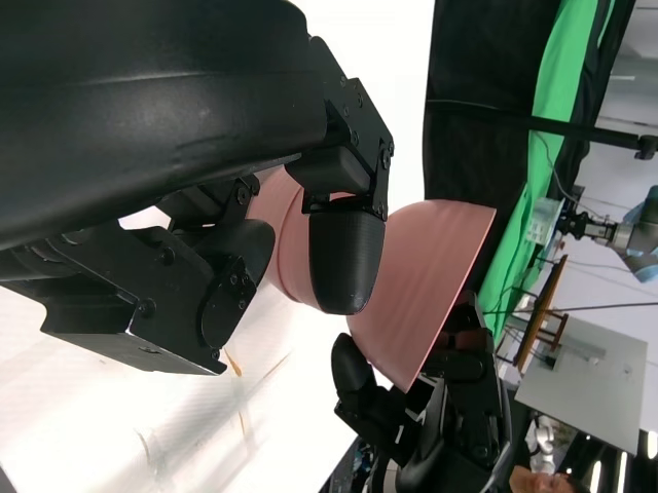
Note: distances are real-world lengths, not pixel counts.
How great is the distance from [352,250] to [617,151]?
6.886ft

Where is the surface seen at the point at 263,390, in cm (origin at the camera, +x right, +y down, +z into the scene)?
(-7.5, 15.4, 43.2)

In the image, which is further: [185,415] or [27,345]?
[185,415]

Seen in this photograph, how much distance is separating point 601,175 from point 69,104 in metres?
2.20

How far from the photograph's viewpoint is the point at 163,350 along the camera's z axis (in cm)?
8.7

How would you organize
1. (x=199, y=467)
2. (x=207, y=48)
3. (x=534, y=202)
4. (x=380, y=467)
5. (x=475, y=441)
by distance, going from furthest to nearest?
(x=534, y=202)
(x=199, y=467)
(x=380, y=467)
(x=475, y=441)
(x=207, y=48)

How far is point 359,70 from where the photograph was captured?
0.39 m

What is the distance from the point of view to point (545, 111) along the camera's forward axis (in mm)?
782

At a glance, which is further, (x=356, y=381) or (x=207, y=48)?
(x=356, y=381)

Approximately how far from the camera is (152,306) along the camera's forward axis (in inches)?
3.33

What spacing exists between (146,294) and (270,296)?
0.31 meters

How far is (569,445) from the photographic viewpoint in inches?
58.31

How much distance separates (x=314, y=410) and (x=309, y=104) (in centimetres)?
53.9

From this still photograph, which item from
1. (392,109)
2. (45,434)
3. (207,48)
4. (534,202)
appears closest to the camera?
(207,48)

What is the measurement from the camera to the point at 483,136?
88.4 centimetres

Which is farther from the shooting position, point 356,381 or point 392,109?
point 392,109

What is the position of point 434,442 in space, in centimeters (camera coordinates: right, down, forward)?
(5.6, 11.0, 22.8)

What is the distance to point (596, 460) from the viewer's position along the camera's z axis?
1.44 m

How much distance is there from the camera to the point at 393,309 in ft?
0.72

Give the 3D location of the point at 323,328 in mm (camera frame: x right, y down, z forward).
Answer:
(-13, 100, 501)

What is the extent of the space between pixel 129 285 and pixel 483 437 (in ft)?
0.63

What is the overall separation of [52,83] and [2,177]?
0.01 meters

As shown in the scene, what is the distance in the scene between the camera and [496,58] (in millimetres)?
776
